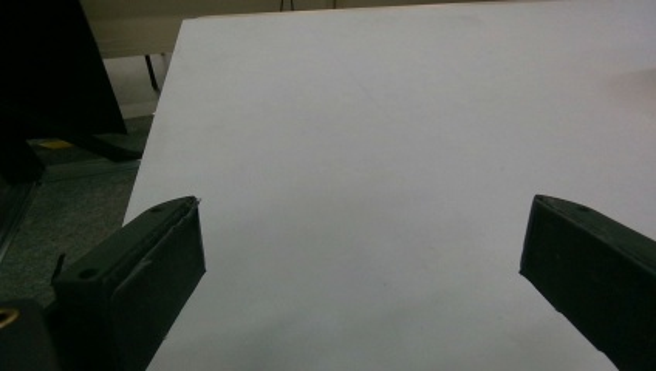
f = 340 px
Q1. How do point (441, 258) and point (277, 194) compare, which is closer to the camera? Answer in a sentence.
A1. Point (441, 258) is closer to the camera.

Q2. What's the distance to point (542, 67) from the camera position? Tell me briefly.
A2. About 29.2 centimeters from the camera.

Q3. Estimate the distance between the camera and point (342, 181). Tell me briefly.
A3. Somewhere near 18.6 centimeters.

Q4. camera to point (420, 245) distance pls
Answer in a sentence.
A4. I'd say 15.7 centimeters.

